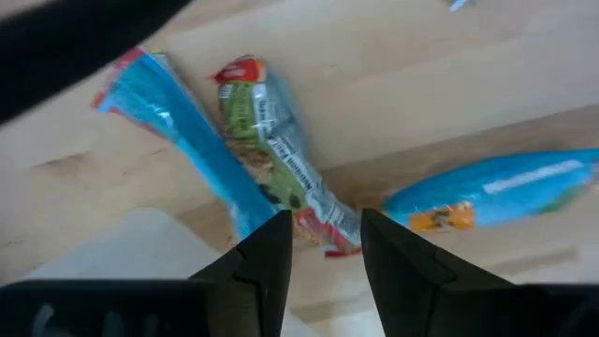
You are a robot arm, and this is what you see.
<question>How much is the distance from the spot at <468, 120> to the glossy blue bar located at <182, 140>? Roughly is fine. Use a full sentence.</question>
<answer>distance from the spot at <468, 120> to the glossy blue bar located at <182, 140> is roughly 15 centimeters</answer>
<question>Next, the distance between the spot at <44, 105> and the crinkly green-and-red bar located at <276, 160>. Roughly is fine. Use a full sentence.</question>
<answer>Taking depth into account, the spot at <44, 105> and the crinkly green-and-red bar located at <276, 160> are 13 centimeters apart.</answer>
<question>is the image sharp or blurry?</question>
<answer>Rather blurry</answer>
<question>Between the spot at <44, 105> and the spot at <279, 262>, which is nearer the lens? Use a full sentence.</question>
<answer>Comparing the spot at <279, 262> and the spot at <44, 105>, the smaller distance from the camera belongs to the spot at <279, 262>.</answer>
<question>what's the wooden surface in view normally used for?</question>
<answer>It's normally used for setting things down on.</answer>
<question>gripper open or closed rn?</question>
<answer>It's open, with a visible gap between the two black fingertips.</answer>
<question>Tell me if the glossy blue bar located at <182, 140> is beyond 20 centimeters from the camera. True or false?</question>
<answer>false</answer>
